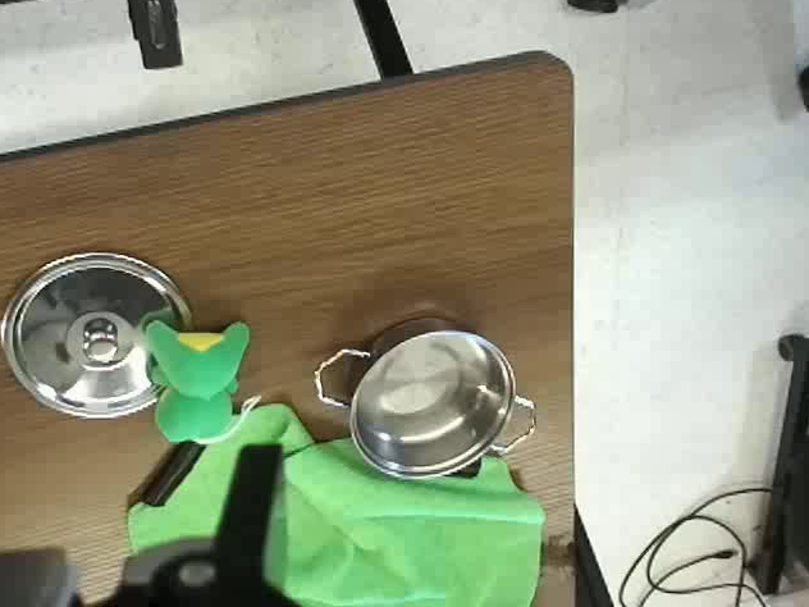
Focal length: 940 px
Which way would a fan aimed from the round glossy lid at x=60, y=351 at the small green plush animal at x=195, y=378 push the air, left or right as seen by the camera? right
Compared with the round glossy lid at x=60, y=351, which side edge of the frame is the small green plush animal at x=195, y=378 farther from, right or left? left
